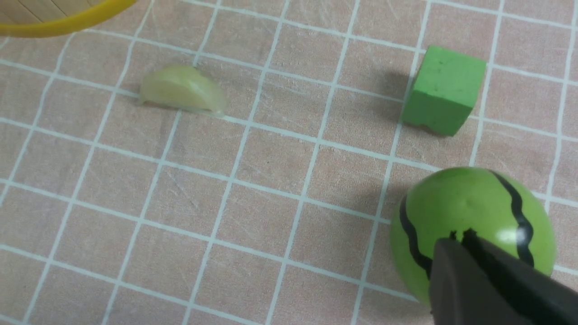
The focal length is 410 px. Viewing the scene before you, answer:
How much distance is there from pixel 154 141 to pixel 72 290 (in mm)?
106

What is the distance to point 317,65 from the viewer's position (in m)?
0.28

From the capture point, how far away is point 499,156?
258mm

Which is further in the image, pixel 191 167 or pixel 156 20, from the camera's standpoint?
pixel 156 20

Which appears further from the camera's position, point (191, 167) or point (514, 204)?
point (191, 167)

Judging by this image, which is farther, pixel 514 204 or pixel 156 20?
pixel 156 20

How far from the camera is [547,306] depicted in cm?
7.9

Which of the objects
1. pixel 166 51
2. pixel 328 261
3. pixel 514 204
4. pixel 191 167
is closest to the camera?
pixel 514 204

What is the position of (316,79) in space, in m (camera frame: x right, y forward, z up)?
(0.013, 0.279, 0.062)

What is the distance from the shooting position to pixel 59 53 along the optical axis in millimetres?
296

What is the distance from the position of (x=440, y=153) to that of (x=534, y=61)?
0.297 ft

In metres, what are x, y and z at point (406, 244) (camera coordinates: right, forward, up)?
(0.052, 0.194, -0.035)

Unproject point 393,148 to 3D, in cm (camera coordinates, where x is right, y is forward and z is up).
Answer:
(6.2, 26.4, 1.4)

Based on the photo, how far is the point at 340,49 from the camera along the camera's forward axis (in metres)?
0.28

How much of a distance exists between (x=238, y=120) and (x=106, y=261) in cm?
12.3

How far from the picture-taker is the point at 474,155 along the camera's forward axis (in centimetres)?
25.9

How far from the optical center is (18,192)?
273 mm

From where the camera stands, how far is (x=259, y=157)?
26.8 cm

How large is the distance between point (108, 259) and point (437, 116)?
0.22 metres

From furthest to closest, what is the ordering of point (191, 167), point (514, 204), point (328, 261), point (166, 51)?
point (166, 51) > point (191, 167) > point (328, 261) > point (514, 204)

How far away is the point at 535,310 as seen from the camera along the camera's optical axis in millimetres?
79

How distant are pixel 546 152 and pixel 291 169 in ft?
0.52

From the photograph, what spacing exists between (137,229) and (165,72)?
0.10m
